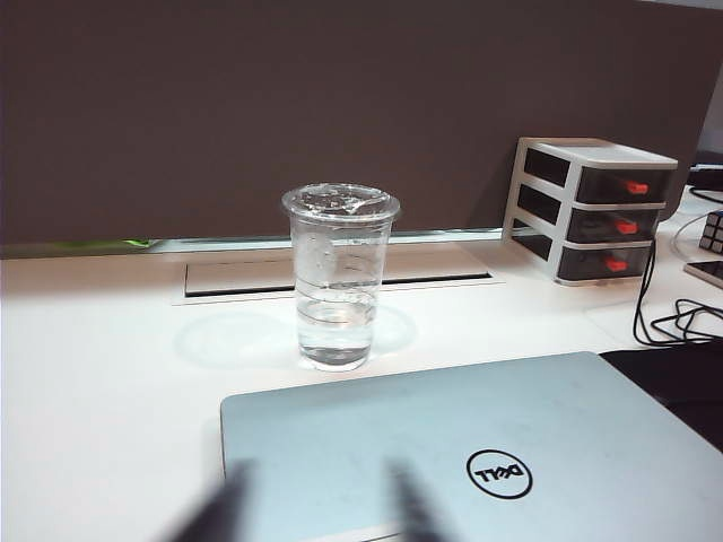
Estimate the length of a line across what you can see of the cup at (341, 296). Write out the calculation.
Actual size ≈ 15.9 cm
Opposite edges: (341, 184), (341, 370)
Apparent size = 370 - 184 = 186 px
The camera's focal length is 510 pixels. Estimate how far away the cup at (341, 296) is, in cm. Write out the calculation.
Depth = focal length · actual size / apparent size = 510 · 15.9 / 186 = 43.6 cm
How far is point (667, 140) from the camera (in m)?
0.801
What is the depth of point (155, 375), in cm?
42.1
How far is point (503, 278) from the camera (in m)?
0.661
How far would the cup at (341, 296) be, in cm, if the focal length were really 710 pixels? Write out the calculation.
Depth = focal length · actual size / apparent size = 710 · 15.9 / 186 = 60.7 cm
